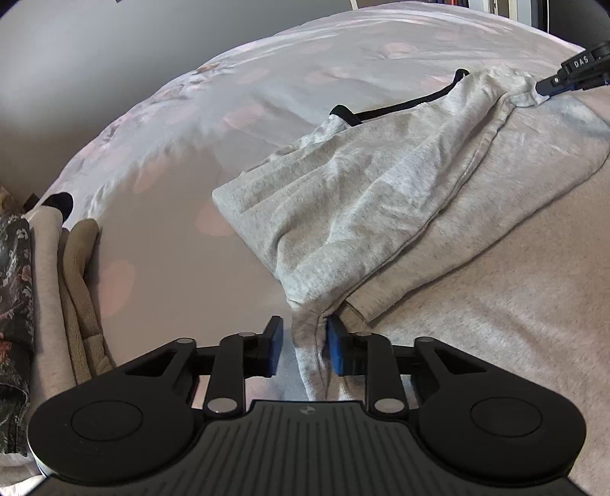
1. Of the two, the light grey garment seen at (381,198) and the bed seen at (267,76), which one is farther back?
The bed is the more distant one.
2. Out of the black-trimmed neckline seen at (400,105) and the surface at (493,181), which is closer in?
The surface at (493,181), I think.
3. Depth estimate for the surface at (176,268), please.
About 0.231 metres from the camera.
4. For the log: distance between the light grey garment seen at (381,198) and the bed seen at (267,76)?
Close to 0.395 metres.
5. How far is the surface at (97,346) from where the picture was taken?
I'd estimate 0.191 metres.
